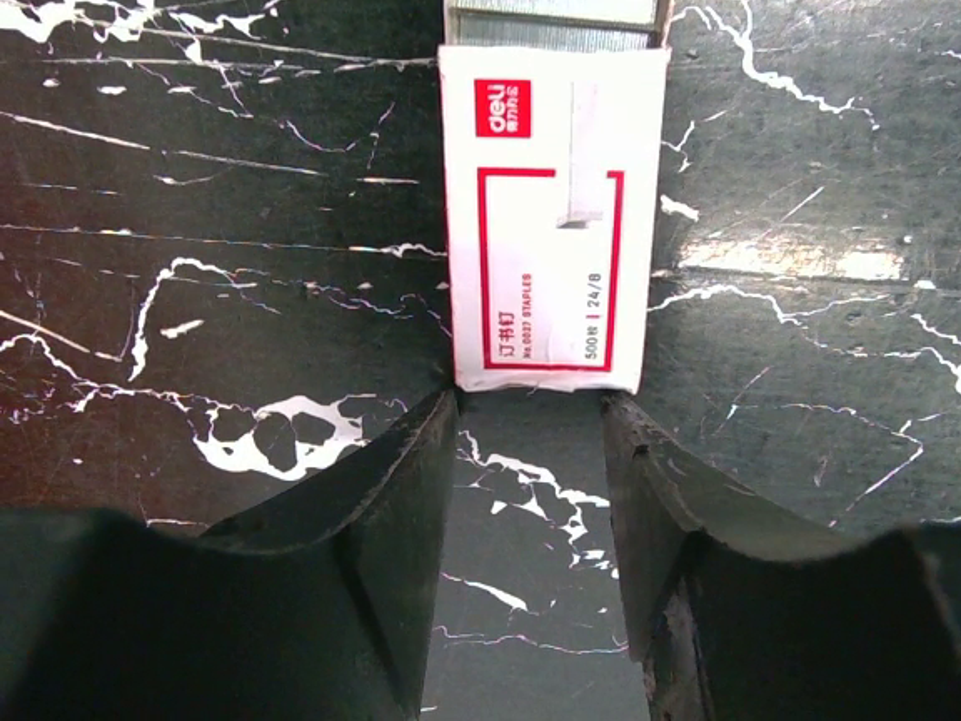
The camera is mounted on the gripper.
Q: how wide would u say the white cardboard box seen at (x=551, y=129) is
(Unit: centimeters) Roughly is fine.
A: About 4 centimeters across.
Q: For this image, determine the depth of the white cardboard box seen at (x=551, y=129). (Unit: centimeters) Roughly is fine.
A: Maybe 11 centimeters.
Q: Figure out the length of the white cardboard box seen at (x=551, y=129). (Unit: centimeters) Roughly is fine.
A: Around 7 centimeters long.
